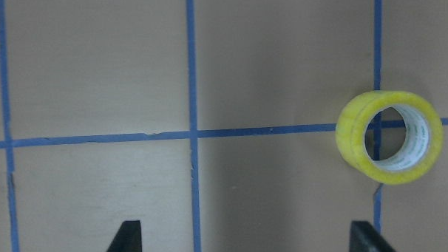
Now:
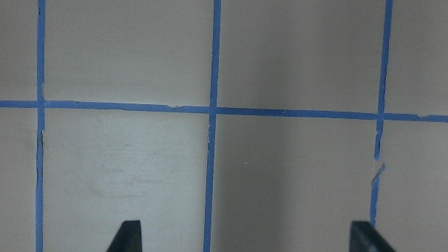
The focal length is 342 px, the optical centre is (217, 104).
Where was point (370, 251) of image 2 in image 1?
on the gripper
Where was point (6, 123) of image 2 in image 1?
out of view
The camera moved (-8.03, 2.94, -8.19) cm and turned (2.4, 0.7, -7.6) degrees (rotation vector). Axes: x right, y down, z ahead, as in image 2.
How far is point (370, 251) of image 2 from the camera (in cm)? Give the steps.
Match in image 1: it moves with the camera, so can't triangulate
Depth by eye ≈ 12.5 cm
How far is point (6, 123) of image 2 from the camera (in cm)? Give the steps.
Match in image 1: out of view, so can't triangulate
Depth by eye ≈ 48.4 cm
